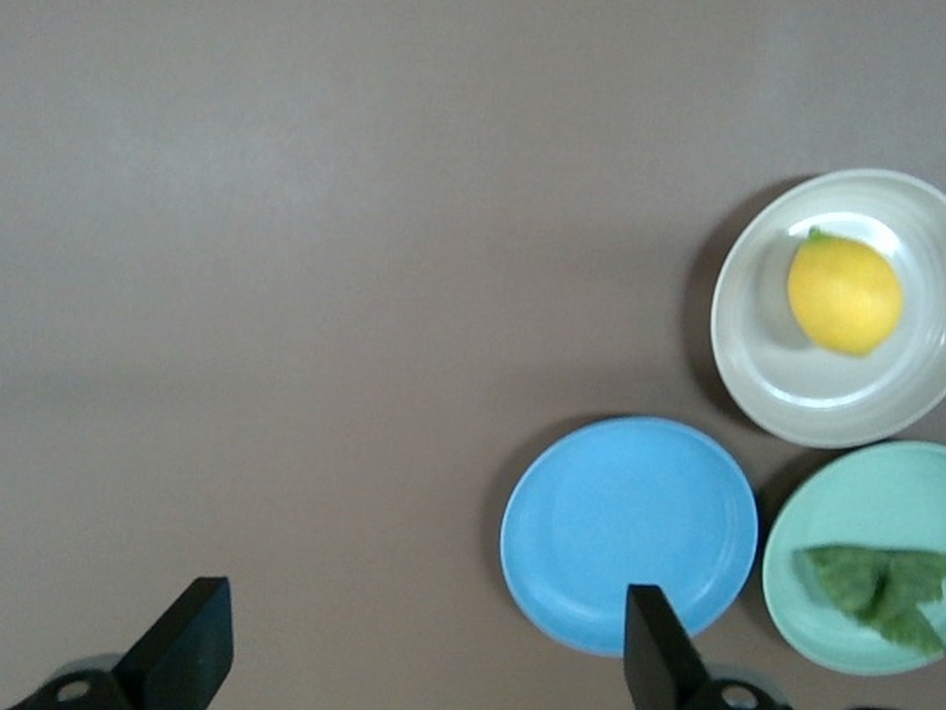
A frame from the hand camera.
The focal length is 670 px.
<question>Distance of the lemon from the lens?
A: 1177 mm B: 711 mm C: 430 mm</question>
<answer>C</answer>
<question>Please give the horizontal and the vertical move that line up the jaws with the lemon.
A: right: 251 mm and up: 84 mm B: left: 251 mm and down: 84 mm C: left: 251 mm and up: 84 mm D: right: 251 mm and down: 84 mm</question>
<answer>A</answer>
